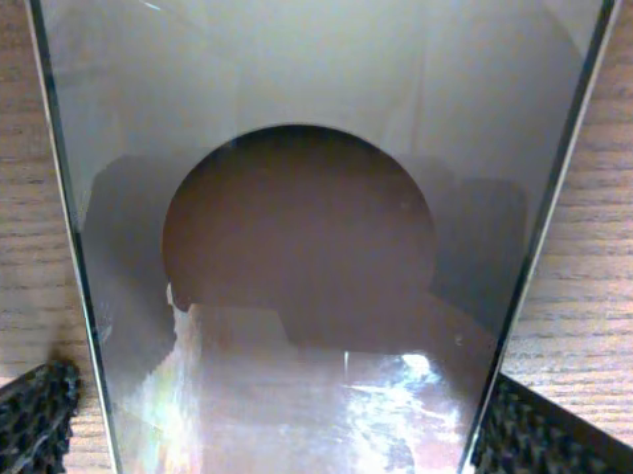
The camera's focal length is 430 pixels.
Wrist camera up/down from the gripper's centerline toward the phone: Up.
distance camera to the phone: 7 cm.
